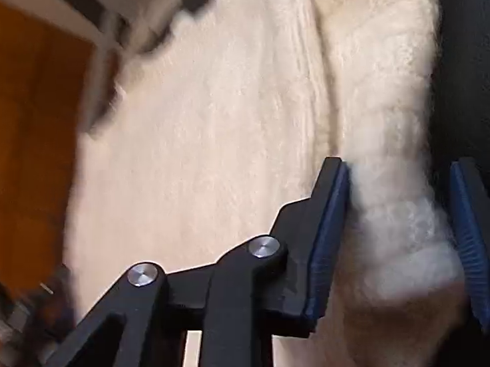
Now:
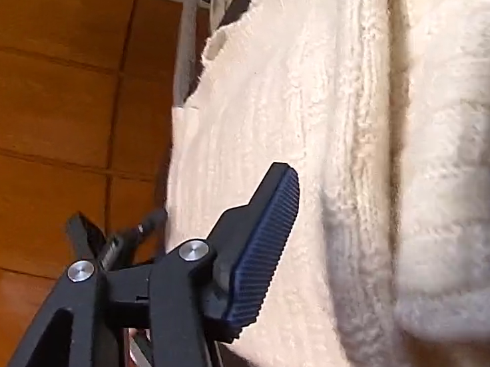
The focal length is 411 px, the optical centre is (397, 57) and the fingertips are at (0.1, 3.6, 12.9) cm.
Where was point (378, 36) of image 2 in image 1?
[314, 52]
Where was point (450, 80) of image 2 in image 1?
[370, 91]
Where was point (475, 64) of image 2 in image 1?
[390, 77]
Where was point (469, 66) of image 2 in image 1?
[385, 79]
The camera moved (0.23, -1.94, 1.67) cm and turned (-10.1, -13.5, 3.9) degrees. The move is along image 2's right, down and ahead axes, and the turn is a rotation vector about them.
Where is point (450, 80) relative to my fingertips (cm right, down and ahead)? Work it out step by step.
Match in image 1: (370, 91)
Lens distortion: small
With the camera's turn undone = (370, 91) rotated by (10.1, 13.5, -3.9) degrees = (468, 16)
Parallax in y = 16 - 80 = -64 px
Pixels from centre = 16 - 57 = -41 px
Depth = (focal length · move down - pixels from centre · move ahead) / parallax = (411 · (-1.94) - (-41) · 1.67) / (-64) = (-797.34 - (-68.47)) / (-64) = -728.87 / (-64) = 11.4 cm
Right of the camera = (x - centre x) · depth / focal length = (450 - 397) · 11.4 / 411 = 1.5 cm
Down from the camera = (y - centre y) · depth / focal length = (80 - 57) · 11.4 / 411 = 0.6 cm
Offset = (right, down, depth) - fingertips = (1.5, 0.6, 11.4) - (0.1, 3.6, 12.9) = (1.4, -3.0, -1.5) cm
Between the fingers? no
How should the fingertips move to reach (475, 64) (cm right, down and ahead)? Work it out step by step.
Match in image 1: (390, 77)
Lens distortion: small
With the camera's turn undone = (390, 77) rotated by (10.1, 13.5, -3.9) degrees = (488, 1)
Parallax in y = 1 - 64 = -63 px
Pixels from centre = 1 - 57 = -56 px
Depth = (focal length · move down - pixels from centre · move ahead) / parallax = (411 · (-1.94) - (-56) · 1.67) / (-63) = (-797.34 - (-93.52)) / (-63) = -703.82 / (-63) = 11.2 cm
Right of the camera = (x - centre x) · depth / focal length = (475 - 397) · 11.2 / 411 = 2.1 cm
Down from the camera = (y - centre y) · depth / focal length = (64 - 57) · 11.2 / 411 = 0.2 cm
Offset = (right, down, depth) - fingertips = (2.1, 0.2, 11.2) - (0.1, 3.6, 12.9) = (2.0, -3.4, -1.7) cm
Between the fingers? no
